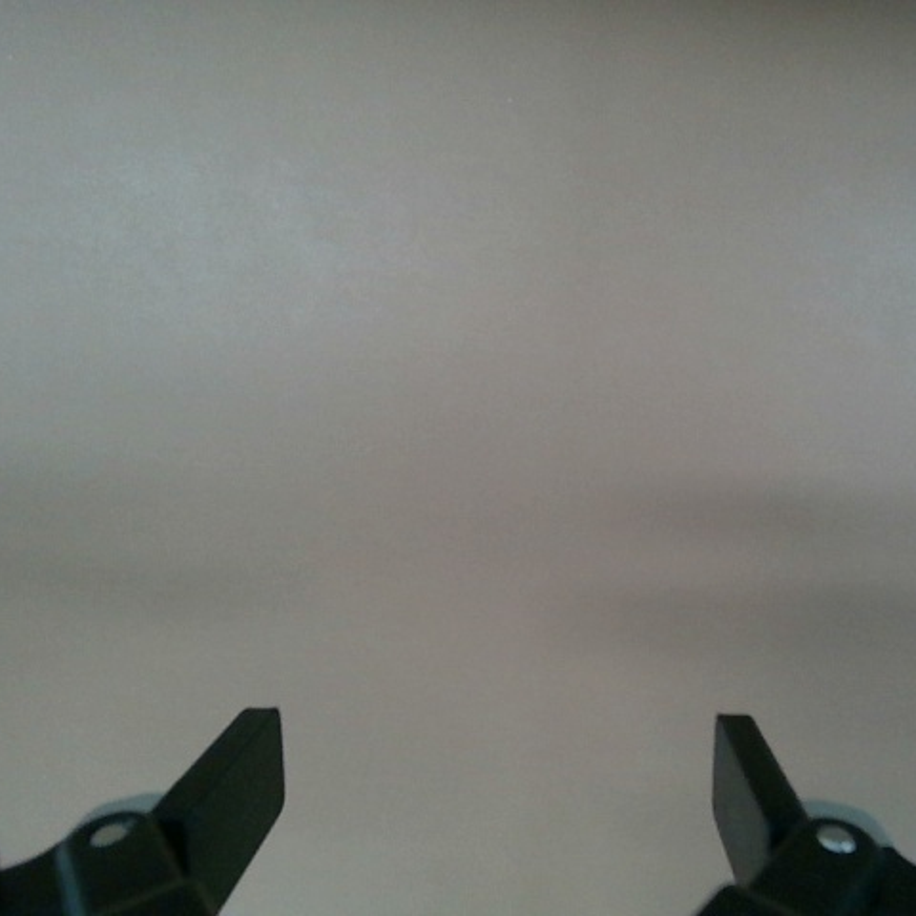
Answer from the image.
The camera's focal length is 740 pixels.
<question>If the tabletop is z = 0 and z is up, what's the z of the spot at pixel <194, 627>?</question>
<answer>0.0 centimeters</answer>
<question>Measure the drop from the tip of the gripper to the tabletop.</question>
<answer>35.0 centimeters</answer>
